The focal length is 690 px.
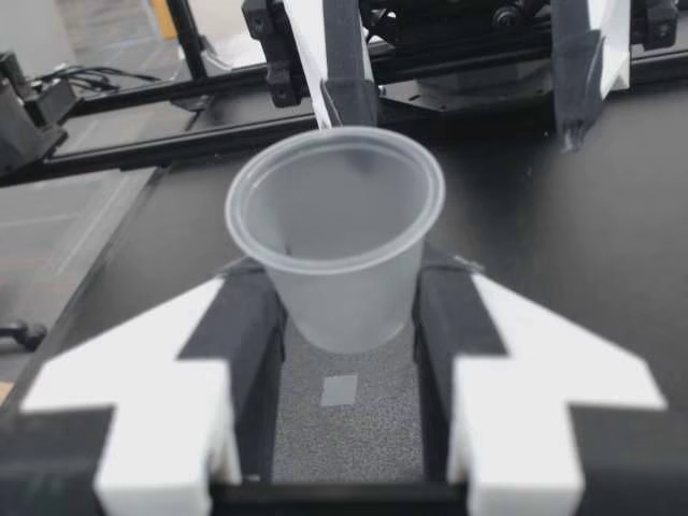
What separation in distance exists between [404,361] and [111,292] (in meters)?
0.239

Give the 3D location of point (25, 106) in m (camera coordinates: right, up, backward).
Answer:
(-0.347, 0.177, -0.752)

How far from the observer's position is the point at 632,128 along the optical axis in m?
0.524

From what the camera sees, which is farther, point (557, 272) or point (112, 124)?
point (112, 124)

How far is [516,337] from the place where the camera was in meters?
0.078

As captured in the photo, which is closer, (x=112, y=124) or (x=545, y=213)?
(x=545, y=213)

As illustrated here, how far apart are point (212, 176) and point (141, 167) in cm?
11.3

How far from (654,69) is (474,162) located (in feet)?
0.582

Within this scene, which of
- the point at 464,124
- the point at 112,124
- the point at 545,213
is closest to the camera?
the point at 545,213

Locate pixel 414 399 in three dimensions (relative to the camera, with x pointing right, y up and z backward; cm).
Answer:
(3.7, -6.6, -34.3)

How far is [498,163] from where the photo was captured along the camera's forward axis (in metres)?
0.522

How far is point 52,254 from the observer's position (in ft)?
7.316

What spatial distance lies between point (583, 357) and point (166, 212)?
542mm

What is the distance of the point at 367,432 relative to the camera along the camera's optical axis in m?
0.332

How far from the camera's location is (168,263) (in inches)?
20.09

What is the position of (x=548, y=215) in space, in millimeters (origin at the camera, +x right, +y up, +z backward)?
(137, 34, -451)

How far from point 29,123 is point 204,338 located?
0.738 meters

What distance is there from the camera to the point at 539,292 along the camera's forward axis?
1.276 ft

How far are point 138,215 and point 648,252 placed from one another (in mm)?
405

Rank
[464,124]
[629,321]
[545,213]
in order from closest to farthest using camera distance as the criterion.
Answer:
[629,321], [545,213], [464,124]

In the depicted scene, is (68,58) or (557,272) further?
(68,58)

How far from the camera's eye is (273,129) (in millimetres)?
648

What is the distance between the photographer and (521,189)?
484 millimetres
